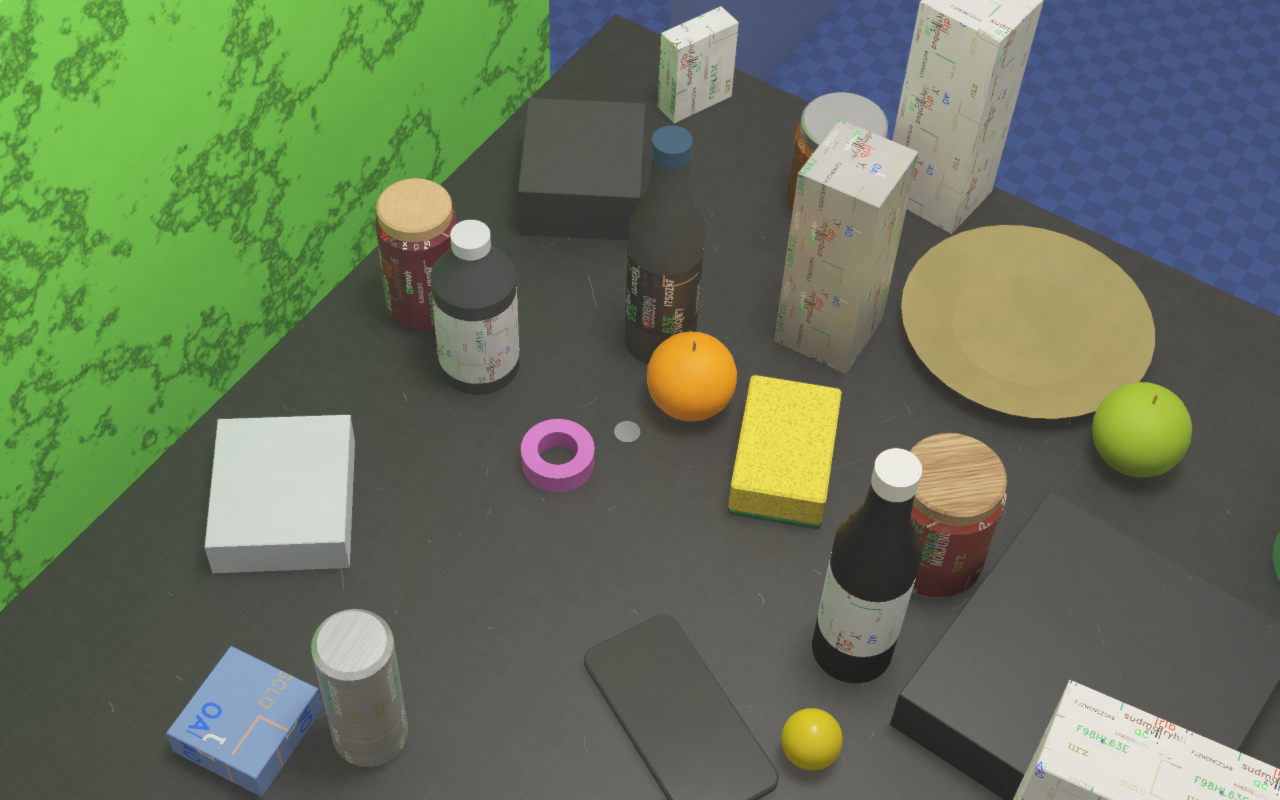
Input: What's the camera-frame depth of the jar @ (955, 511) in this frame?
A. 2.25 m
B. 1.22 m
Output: B.
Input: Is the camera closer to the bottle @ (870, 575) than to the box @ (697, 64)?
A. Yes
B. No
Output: A.
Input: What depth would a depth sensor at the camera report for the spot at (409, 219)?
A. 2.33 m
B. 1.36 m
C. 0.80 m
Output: B.
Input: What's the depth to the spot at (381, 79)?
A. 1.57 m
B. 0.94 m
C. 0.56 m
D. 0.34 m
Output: A.
